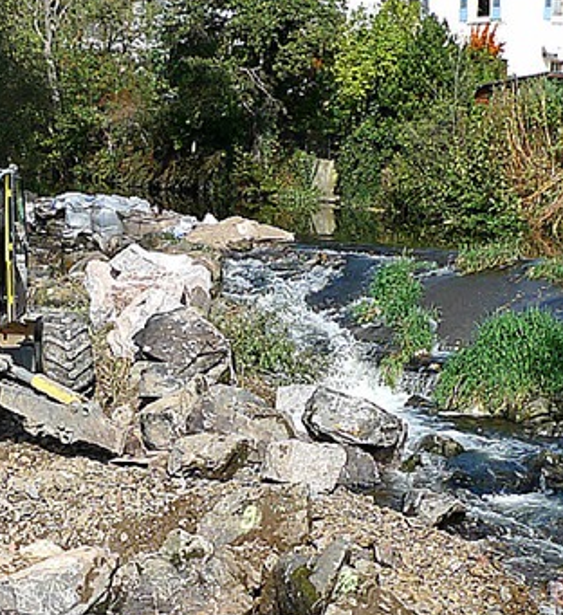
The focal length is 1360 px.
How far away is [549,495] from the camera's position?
45.0 feet

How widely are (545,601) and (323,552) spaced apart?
2019mm

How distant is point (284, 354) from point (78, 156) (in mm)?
18612

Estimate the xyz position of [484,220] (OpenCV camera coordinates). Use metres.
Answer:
(3.94, -1.68, 26.78)

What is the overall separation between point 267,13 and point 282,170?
4.15m

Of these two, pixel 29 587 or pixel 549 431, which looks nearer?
pixel 29 587

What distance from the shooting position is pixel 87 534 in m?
11.0

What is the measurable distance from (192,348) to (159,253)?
236 inches

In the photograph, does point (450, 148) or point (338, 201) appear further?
point (338, 201)

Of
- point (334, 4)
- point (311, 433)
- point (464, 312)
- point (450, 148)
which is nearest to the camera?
point (311, 433)

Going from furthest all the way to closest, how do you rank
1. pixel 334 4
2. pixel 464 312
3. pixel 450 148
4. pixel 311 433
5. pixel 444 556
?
pixel 334 4 > pixel 450 148 > pixel 464 312 > pixel 311 433 > pixel 444 556

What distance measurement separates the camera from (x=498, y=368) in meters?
16.8

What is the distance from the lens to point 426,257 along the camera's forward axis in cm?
2363

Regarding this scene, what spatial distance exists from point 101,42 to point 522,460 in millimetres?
23427

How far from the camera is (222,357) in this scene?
15.9 m

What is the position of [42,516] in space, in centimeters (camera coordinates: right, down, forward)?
(-200, 175, 1127)

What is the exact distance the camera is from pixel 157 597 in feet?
32.2

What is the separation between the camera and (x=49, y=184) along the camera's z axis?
33.6 m

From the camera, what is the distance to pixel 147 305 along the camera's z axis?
1789 centimetres

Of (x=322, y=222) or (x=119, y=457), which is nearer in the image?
(x=119, y=457)

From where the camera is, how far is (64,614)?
9.49m

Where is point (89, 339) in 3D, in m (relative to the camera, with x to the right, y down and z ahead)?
(-1.96, 0.33, 13.77)

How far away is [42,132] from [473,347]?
1743 cm
